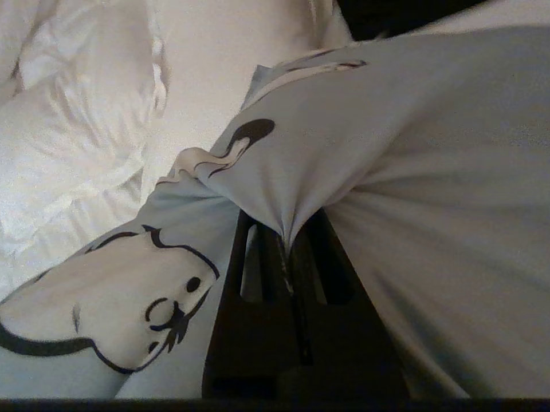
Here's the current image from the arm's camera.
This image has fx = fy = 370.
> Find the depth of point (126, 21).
86.0cm
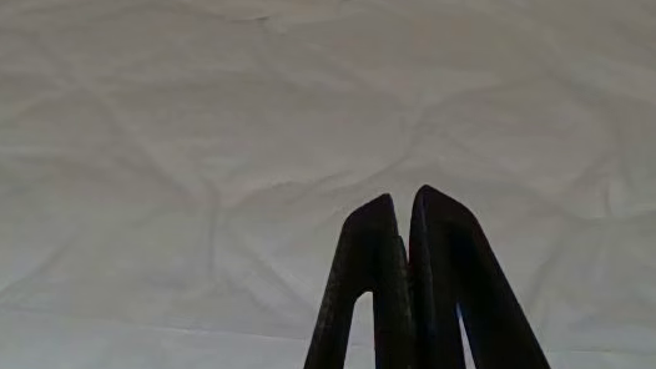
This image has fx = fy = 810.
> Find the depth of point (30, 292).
58.9cm
